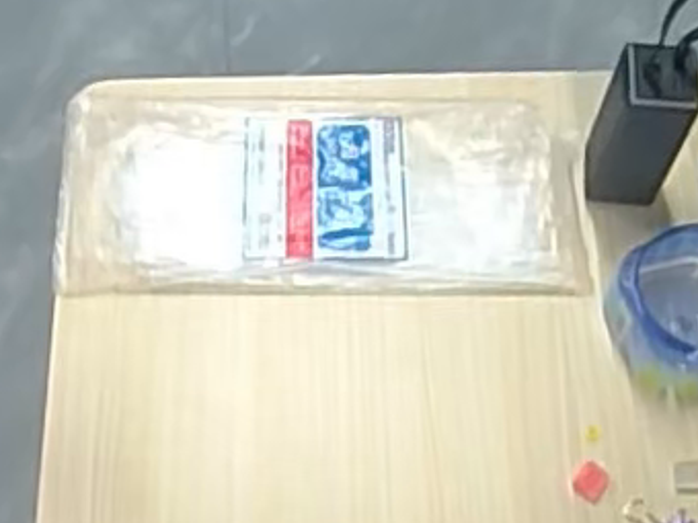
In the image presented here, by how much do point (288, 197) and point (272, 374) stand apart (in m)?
0.134

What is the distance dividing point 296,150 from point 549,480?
29.7cm

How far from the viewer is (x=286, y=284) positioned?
85.3cm

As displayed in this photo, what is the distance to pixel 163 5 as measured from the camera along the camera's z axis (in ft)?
5.875

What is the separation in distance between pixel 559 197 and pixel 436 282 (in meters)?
0.112

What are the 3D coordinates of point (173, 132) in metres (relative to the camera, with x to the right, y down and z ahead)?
(-0.133, -0.098, 0.908)

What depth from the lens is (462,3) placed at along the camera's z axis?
180.3 cm

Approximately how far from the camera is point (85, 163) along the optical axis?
0.895m

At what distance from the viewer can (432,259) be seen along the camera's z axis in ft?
2.829

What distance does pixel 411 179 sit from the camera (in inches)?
34.98

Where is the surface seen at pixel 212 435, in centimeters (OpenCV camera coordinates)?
(-9.1, 11.6, 79.9)

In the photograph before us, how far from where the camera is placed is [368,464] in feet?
2.618

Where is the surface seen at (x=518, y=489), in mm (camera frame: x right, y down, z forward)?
(110, 148, 795)

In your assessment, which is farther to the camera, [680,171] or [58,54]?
[58,54]

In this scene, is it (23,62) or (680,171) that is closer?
(680,171)

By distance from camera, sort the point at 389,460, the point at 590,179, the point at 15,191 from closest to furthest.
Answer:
the point at 389,460 → the point at 590,179 → the point at 15,191

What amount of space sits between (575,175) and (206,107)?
11.01 inches

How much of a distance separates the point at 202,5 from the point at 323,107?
0.949m

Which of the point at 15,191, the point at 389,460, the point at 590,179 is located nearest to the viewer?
the point at 389,460

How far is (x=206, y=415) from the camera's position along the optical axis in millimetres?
806

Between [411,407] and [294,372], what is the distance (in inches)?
3.26

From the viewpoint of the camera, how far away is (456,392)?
82.6cm

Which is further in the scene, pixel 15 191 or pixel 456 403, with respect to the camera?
pixel 15 191
